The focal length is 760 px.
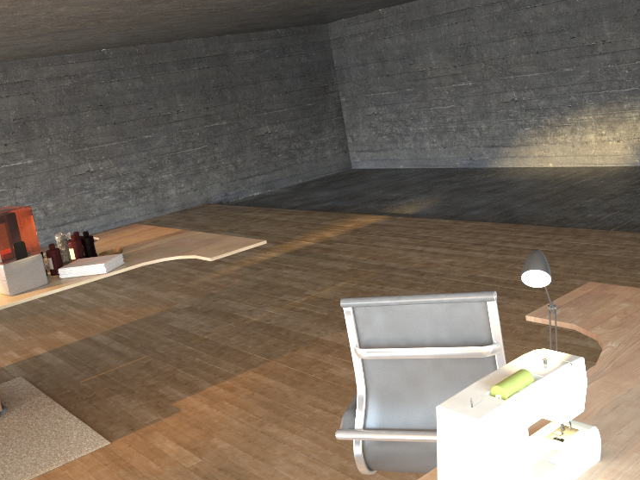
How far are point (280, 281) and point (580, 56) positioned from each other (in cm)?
523

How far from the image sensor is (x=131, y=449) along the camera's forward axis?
12.8 feet

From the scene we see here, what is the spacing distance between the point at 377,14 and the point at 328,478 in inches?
389

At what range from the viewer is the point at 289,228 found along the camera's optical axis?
8680mm

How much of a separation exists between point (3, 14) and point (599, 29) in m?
6.64

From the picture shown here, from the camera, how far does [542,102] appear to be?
389 inches

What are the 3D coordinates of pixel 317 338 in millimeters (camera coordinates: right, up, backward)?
(-14, -622, -4945)

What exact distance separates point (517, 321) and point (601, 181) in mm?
4593

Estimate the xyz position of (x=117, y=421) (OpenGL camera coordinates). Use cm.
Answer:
(-108, -97, -425)

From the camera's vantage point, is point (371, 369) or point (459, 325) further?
point (371, 369)

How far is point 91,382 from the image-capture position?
16.2 feet

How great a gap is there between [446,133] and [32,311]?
6.70m

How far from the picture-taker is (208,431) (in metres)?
3.92

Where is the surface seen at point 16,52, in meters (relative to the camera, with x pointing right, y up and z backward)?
(-3.60, 2.24, -9.06)

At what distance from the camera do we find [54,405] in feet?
15.2

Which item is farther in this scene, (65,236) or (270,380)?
(65,236)

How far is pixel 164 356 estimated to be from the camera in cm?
516

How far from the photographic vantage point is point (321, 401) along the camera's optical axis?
13.1 ft

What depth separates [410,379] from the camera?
2152 mm

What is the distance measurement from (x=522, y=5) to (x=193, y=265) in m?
5.53

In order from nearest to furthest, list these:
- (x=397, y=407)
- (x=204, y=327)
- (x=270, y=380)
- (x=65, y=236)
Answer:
(x=397, y=407) → (x=270, y=380) → (x=65, y=236) → (x=204, y=327)

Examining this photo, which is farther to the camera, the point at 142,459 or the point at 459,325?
the point at 142,459

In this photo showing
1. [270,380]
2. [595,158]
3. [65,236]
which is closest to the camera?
[270,380]
